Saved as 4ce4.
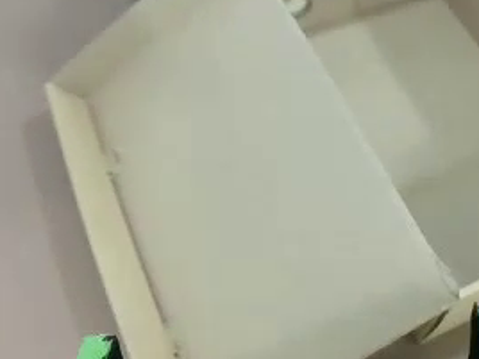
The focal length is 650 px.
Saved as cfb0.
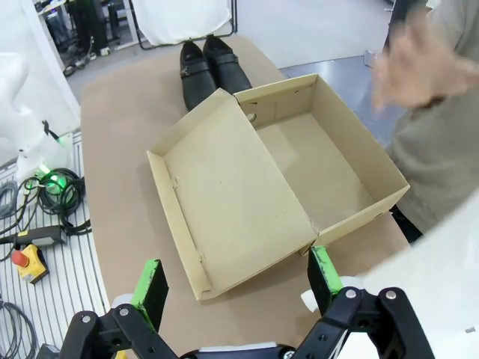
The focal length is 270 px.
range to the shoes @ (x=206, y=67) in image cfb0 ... 64.0cm
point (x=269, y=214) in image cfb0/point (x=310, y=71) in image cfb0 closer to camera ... point (x=269, y=214) in image cfb0
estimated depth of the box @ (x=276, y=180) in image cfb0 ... 42.8cm
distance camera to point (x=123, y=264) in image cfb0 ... 47.4cm
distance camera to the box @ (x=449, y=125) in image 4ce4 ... 56.8cm
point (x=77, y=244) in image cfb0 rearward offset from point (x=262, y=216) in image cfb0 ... 20.6cm
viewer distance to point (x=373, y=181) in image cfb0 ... 52.2cm
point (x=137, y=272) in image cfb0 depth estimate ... 46.7cm
